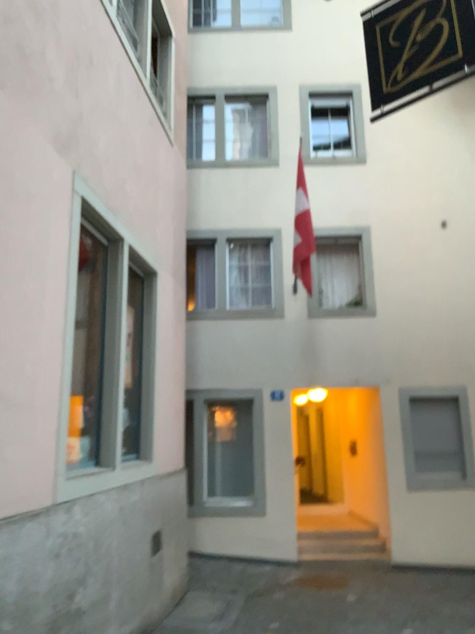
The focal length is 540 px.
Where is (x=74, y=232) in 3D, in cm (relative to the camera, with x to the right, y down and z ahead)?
(-116, -55, 381)

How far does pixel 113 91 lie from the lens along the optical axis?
196 inches

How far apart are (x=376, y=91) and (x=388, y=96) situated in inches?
2.5

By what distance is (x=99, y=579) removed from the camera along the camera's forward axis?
13.0 feet

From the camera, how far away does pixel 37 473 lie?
3189 mm

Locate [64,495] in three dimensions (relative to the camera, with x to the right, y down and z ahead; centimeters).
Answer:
(-113, 122, 353)

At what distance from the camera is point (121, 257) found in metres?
4.88

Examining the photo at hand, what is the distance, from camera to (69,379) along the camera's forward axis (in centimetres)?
446

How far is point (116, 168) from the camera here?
4922mm

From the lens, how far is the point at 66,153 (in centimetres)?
381

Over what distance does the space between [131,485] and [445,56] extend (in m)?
4.07

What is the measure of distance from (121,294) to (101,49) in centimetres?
214

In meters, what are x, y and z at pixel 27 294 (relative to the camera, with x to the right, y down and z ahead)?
(-1.24, -0.09, 3.16)

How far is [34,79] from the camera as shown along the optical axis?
3320mm

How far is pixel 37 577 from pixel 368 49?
3.34m

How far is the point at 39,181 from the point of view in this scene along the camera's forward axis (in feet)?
11.0
